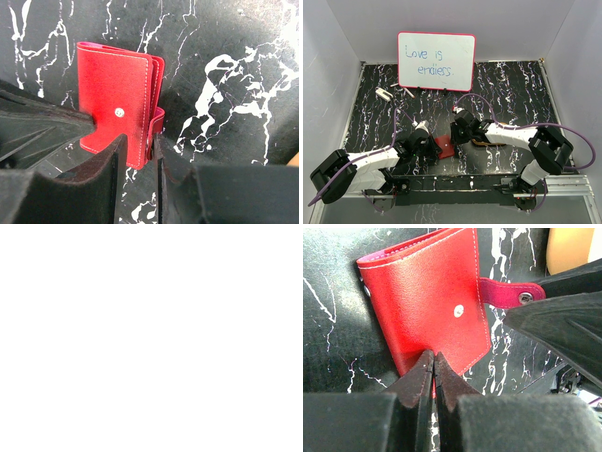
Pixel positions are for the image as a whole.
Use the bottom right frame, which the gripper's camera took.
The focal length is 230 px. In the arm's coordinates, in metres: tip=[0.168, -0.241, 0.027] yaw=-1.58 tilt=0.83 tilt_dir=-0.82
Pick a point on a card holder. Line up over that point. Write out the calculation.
Card holder: pixel (428, 300)
Spot straight below the gripper: (419, 348)
Gap right in the image ≈ -0.006 m (as if seen from straight overhead; perspective puts the point's pixel right of the landing spot)
Gap up in the image ≈ 0.039 m
Image right, in the arm's axes = (cos(yaw), sin(yaw)) = (cos(-1.58), sin(-1.58)) = (-0.009, -1.000)
Image up, in the arm's axes = (-sin(yaw), cos(yaw)) = (1.000, -0.009)
Move = gap right * image right + gap up * image up = -0.006 * (-0.009, -1.000) + 0.039 * (1.000, -0.009) = (0.039, 0.006) m
New position = tip + move = (0.168, -0.241) + (0.039, 0.006) = (0.207, -0.235) m
Distance to move = sqrt(0.039^2 + 0.006^2) = 0.039 m
Already lined up (within 0.02 m)? 0.039 >= 0.02, so no
